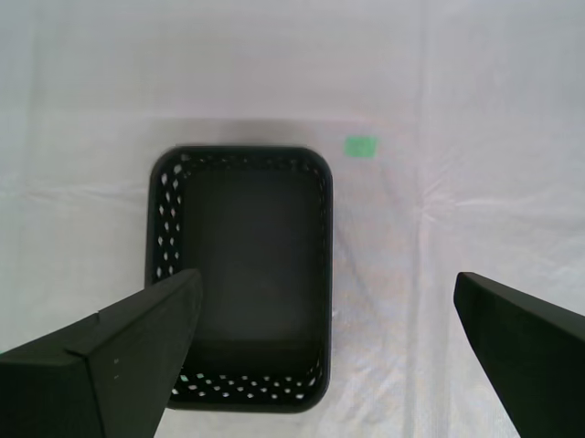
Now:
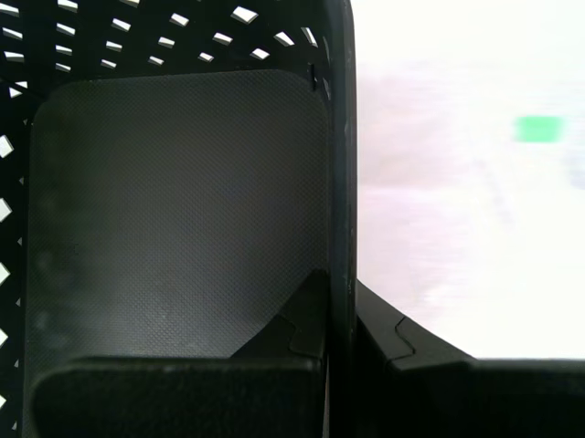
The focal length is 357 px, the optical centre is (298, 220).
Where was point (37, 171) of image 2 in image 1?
out of view
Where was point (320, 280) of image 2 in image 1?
on the gripper
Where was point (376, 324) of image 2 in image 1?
on the gripper
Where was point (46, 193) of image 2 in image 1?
out of view
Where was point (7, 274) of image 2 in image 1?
out of view
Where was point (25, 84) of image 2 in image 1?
out of view
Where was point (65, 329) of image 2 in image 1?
out of view
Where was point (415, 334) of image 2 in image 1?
on the gripper
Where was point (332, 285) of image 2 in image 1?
on the gripper
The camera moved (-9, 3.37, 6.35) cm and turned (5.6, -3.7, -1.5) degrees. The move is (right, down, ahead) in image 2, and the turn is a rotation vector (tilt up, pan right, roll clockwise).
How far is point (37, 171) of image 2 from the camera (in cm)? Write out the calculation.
In image 1: out of view, so can't triangulate
Depth by eye ≈ 18.4 cm
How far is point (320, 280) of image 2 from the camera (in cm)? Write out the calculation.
In image 1: it moves with the camera, so can't triangulate
Depth by eye ≈ 9.7 cm
